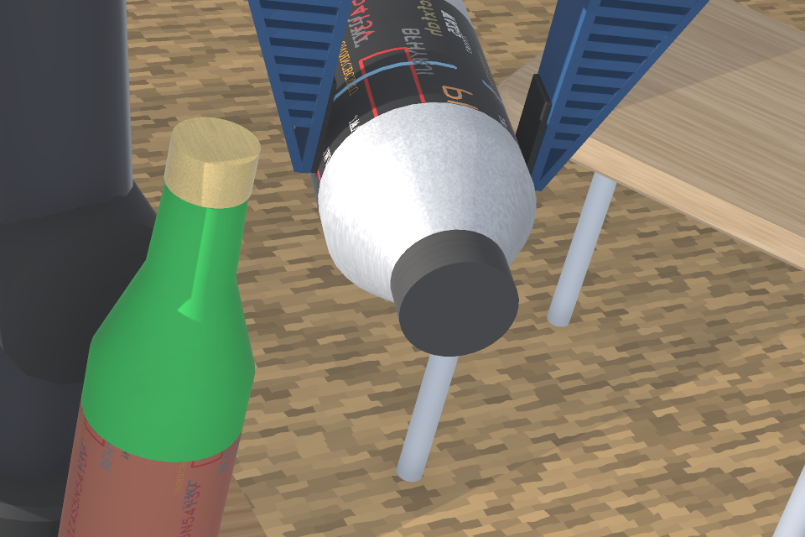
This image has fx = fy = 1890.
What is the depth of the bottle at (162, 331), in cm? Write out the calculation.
Physical size: about 5.3 cm
Endpoints: (103, 321), (250, 346)
Apparent size = sqrt((250 - 103)^2 + (346 - 321)^2) = 149 px
Distance = focal length * physical size / apparent size = 1890 * 5.3 / 149 = 67.2 cm
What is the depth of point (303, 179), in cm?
241.4
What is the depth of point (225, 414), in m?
0.670
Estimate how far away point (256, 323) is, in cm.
214.0
